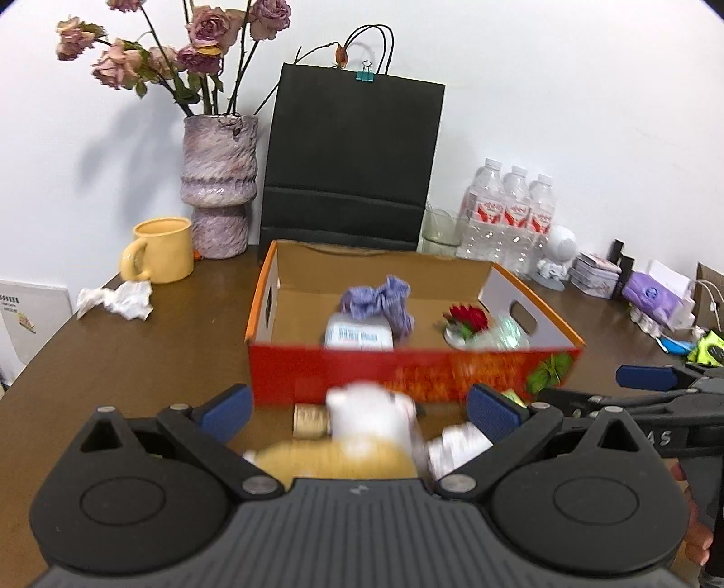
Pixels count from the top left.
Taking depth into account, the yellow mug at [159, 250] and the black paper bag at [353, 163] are 31.3 centimetres apart.
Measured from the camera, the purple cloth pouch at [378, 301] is 33.8 centimetres away.
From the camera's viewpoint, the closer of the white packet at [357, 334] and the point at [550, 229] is the white packet at [357, 334].
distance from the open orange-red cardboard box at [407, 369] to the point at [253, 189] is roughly 41.2 centimetres
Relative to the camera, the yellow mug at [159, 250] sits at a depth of 41.2 centimetres.
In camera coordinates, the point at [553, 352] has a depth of 28.9 centimetres.
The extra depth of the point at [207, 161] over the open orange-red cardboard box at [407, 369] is 17.6 centimetres.
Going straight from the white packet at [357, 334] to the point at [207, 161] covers 35.9 centimetres.
